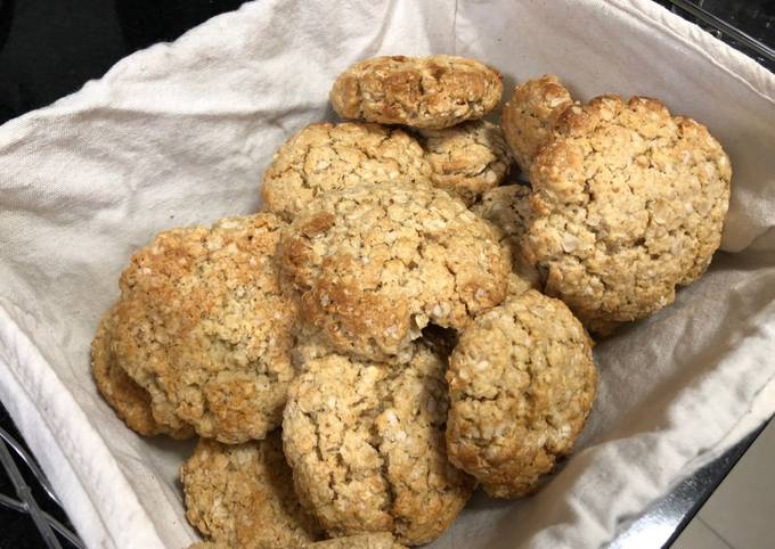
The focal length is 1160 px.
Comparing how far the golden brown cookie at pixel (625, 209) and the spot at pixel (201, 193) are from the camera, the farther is the spot at pixel (201, 193).
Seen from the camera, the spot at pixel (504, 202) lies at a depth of 0.427 m.
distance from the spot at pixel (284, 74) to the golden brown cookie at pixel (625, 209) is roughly 0.156 m
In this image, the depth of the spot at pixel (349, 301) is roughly 0.373 m.
